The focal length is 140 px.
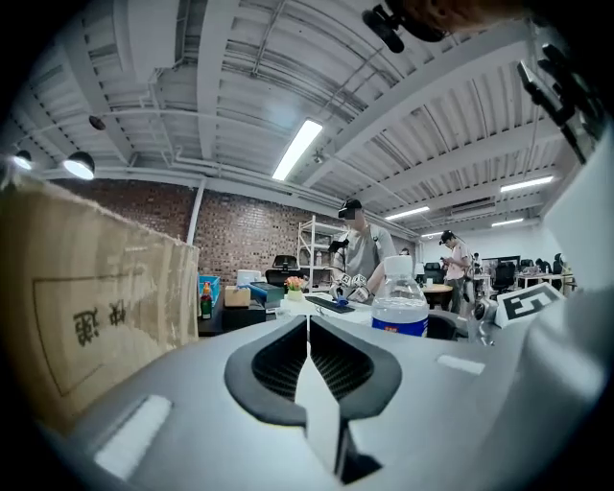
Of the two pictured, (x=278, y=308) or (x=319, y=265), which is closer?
(x=278, y=308)

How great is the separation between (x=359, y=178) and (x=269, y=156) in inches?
76.79

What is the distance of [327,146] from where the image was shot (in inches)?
81.06

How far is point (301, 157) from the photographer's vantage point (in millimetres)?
2427

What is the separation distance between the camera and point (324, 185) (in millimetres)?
3367

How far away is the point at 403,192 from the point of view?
3231 mm

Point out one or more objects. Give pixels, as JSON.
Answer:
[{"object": "bottle", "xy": [400, 306]}]

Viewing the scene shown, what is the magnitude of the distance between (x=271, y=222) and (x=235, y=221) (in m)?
0.72

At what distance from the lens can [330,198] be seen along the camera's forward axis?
3.25 meters

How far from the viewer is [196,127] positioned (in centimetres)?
152.9

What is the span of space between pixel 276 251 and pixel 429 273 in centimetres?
341.0

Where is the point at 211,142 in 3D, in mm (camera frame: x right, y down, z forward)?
(-1474, -1582, 1740)

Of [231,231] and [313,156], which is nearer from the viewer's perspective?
[313,156]

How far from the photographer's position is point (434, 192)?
2.94 m

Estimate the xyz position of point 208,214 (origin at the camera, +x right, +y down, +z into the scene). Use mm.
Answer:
(-1816, -552, 2371)

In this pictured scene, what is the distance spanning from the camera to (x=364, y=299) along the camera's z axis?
93.7 cm

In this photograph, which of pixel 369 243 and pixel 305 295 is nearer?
pixel 369 243

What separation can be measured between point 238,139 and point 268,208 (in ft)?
4.73
